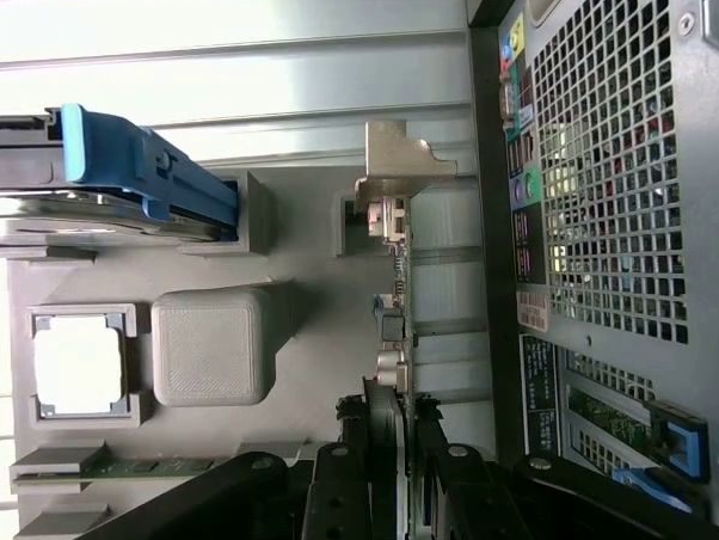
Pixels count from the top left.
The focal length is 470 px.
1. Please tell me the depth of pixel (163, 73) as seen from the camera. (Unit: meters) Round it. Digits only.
0.26
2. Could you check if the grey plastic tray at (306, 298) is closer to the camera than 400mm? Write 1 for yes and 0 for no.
1
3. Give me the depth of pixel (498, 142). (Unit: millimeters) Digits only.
240
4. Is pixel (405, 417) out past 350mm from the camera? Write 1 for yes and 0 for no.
0
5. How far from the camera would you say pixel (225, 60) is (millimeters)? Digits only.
258
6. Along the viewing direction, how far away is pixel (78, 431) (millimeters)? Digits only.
248
